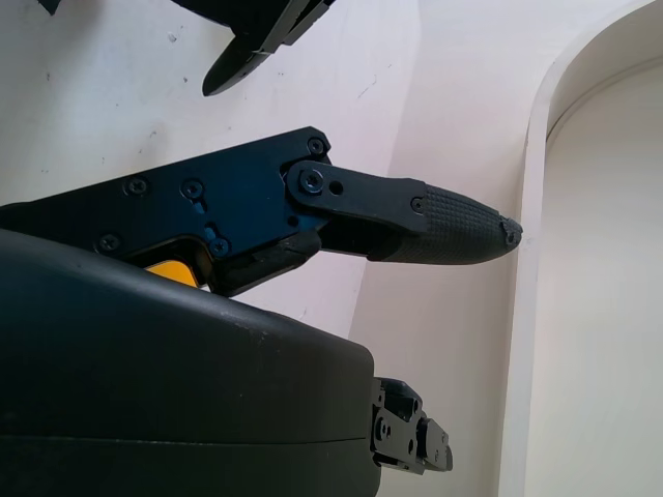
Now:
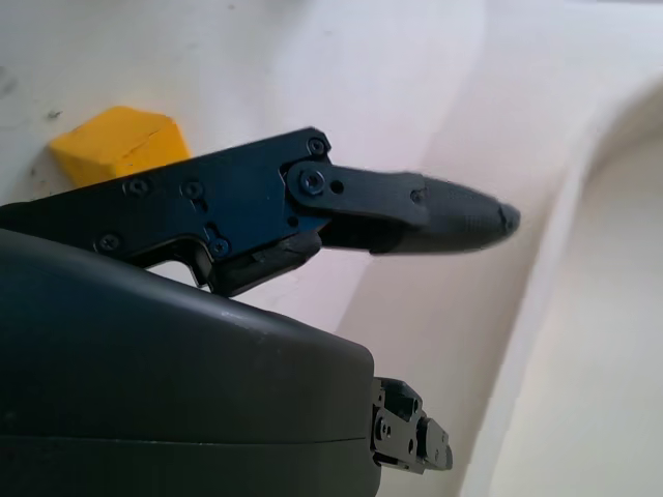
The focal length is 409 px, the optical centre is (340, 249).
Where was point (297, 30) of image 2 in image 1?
[259, 77]
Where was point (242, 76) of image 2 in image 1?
[215, 137]
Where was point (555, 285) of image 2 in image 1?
[547, 257]
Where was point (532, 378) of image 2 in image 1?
[543, 352]
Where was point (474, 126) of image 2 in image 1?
[439, 116]
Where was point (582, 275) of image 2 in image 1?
[571, 243]
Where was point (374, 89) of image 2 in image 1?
[341, 110]
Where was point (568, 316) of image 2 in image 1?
[565, 285]
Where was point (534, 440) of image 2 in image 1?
[556, 413]
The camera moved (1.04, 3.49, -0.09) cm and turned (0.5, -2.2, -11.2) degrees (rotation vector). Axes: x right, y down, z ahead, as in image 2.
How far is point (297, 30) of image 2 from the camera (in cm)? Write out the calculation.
Match in image 1: (259, 77)
Lens distortion: small
With the camera's turn undone = (259, 77) rotated by (-0.5, 2.2, 11.2) degrees = (310, 71)
Disparity in y = 71 - 30 = 41 px
Pixels from centre = 71 - 249 = -178 px
Depth = (focal length * move down - pixels from centre * move ahead) / disparity = (409 * 3.49 - (-178) * (-0.09)) / 41 = (1427.41 - 16.02) / 41 = 1411.39 / 41 = 34.4 cm
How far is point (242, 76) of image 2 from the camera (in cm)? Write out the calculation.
Match in image 1: (215, 137)
Lens distortion: small
With the camera's turn undone = (215, 137) rotated by (-0.5, 2.2, 11.2) degrees = (256, 122)
Disparity in y = 122 - 76 = 46 px
Pixels from centre = 122 - 249 = -127 px
Depth = (focal length * move down - pixels from centre * move ahead) / disparity = (409 * 3.49 - (-127) * (-0.09)) / 46 = (1427.41 - 11.43) / 46 = 1415.98 / 46 = 30.8 cm
